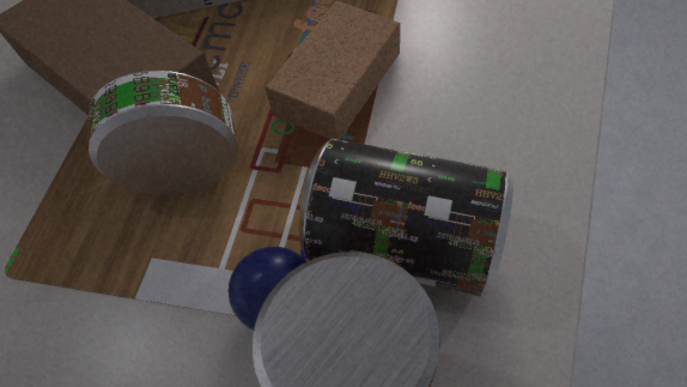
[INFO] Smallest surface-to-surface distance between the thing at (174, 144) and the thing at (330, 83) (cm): 3.3
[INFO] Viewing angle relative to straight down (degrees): 32
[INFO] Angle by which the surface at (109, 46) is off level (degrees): 0
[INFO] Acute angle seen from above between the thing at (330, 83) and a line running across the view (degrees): 60
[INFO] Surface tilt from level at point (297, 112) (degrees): 90
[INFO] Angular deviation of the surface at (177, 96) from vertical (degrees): 61
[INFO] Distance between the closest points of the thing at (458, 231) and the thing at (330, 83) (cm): 3.5
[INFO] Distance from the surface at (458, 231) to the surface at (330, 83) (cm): 16.1
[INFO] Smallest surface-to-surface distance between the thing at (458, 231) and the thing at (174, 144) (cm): 6.1
